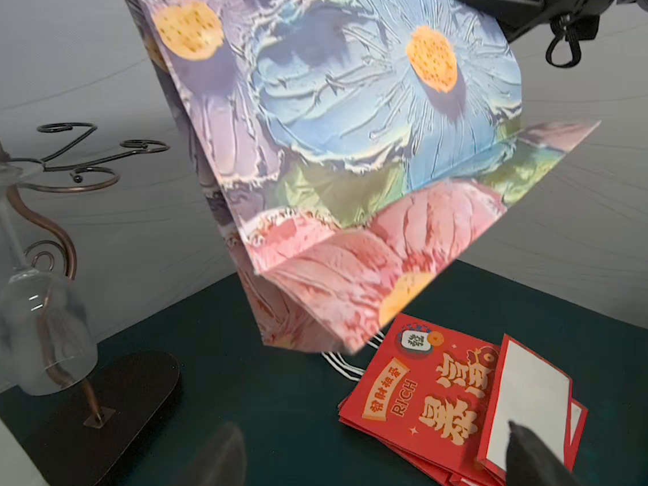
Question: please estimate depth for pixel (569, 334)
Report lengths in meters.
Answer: 0.608 meters or so.

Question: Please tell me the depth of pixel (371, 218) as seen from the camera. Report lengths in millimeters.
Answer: The camera is 170 millimeters from pixel (371, 218).

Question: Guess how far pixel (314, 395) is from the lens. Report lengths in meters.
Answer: Pixel (314, 395) sits about 0.532 meters away.

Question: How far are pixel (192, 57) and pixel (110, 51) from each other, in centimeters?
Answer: I get 50.7 centimeters.

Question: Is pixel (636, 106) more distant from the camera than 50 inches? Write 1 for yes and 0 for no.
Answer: 0

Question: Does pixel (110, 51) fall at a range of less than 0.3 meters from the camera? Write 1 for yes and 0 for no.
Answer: 0

